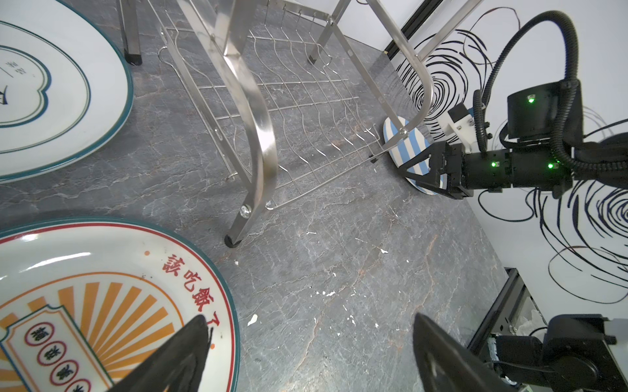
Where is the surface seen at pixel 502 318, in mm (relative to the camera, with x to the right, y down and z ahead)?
(384, 225, 440)

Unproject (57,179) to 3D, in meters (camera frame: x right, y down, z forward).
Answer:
(-0.208, -0.015, 0.179)

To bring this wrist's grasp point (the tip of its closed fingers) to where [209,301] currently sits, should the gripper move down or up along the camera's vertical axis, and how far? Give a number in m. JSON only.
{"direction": "down", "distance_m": 0.031}

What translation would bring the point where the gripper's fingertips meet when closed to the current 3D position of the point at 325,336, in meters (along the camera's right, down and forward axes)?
(0.016, 0.094, 0.152)

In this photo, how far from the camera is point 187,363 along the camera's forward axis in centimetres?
7.8

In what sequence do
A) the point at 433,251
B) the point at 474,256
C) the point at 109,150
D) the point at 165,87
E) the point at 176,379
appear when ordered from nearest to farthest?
the point at 176,379, the point at 109,150, the point at 165,87, the point at 433,251, the point at 474,256

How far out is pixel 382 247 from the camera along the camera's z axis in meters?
0.352

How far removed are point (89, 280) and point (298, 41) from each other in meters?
0.488

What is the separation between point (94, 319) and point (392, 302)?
0.322 metres

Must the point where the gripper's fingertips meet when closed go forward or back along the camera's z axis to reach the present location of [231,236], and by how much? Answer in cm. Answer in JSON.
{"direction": "forward", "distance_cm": 12.2}

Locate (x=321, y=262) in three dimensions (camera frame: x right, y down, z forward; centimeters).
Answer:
(1.2, 7.6, 28.0)

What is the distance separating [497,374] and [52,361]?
1.775 ft

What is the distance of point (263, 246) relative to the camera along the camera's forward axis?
24.8 cm

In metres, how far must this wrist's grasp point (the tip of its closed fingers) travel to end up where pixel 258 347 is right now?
0.148

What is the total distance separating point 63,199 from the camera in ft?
0.578

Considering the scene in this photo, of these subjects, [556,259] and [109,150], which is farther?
[556,259]

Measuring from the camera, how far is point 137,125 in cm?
22.7

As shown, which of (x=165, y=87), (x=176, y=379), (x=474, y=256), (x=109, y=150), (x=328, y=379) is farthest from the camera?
(x=474, y=256)

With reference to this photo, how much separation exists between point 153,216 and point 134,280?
5.5 centimetres

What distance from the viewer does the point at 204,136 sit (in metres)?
0.262

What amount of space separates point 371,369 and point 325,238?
6.02 inches

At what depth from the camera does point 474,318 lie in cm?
40.7

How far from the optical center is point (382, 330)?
0.950 ft

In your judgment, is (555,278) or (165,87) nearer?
(165,87)

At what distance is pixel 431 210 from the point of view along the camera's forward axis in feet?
1.567

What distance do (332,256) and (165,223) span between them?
0.194 m

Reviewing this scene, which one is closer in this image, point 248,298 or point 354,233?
point 248,298
